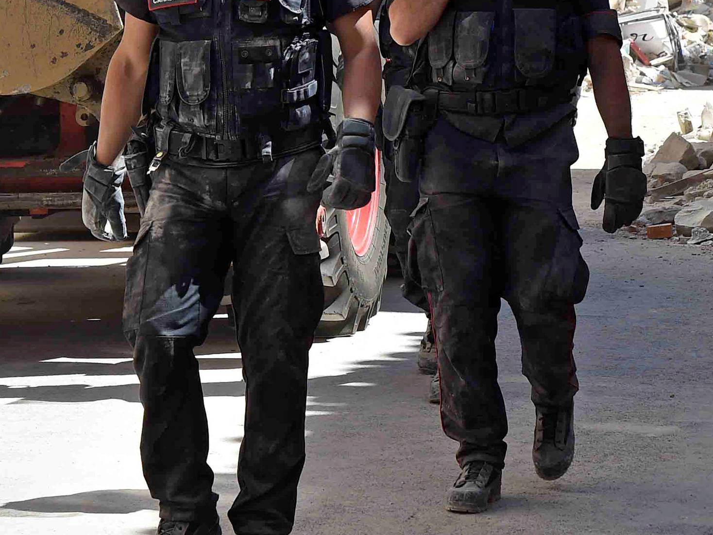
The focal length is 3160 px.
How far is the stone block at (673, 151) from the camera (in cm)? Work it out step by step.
Endpoints: (651, 159), (699, 159)
Actual span ≈ 31.3 cm
Apparent span = 699 − 651 = 48 px
Depth = focal length × actual span ÷ apparent span = 3160 × 31.3 ÷ 48 = 2060.6 cm
